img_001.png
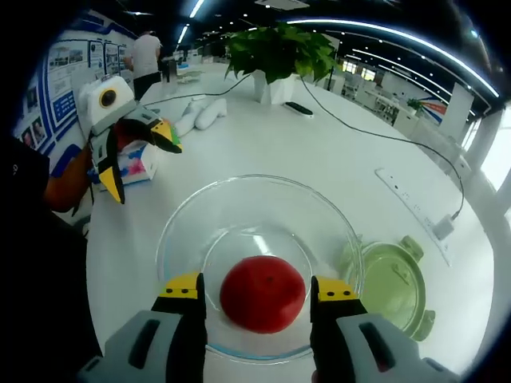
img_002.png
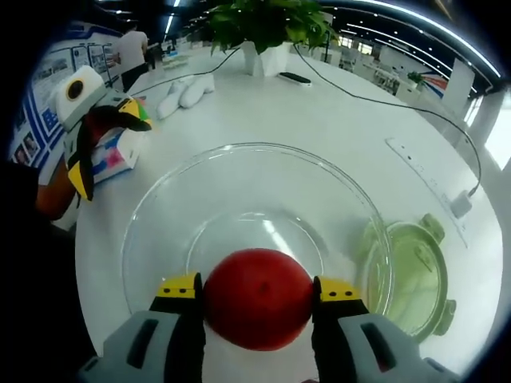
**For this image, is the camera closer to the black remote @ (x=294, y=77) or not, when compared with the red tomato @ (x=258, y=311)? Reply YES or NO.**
NO

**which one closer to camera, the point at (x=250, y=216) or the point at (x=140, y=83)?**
the point at (x=250, y=216)

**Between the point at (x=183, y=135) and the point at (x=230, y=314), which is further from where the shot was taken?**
the point at (x=183, y=135)

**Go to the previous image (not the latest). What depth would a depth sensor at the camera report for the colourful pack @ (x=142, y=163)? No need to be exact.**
8 in

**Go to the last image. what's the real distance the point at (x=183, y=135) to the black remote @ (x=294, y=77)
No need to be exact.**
15 in

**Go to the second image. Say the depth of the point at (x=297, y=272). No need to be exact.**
3 in

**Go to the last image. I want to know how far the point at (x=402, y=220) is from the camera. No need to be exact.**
6 in

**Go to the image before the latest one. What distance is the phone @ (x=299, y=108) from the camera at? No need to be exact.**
20 in

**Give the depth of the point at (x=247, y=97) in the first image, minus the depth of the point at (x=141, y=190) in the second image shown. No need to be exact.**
16 in

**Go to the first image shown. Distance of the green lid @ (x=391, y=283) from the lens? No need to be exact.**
6 in

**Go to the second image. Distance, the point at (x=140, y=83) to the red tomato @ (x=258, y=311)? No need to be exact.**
44 in

